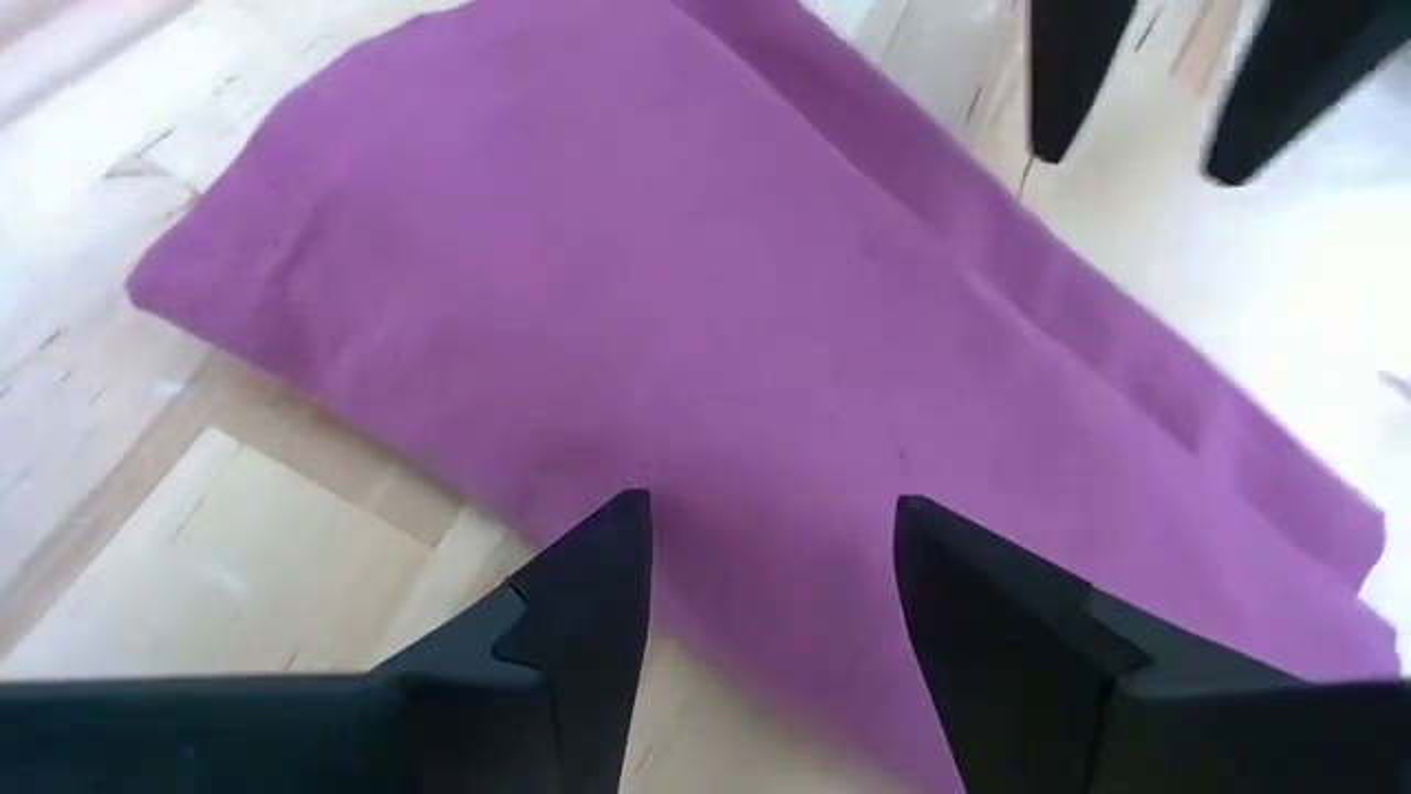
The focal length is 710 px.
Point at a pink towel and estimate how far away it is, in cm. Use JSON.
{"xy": [565, 239], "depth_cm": 13.3}
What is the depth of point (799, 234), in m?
0.151
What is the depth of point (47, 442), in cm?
11.0
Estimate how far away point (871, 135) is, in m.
0.168
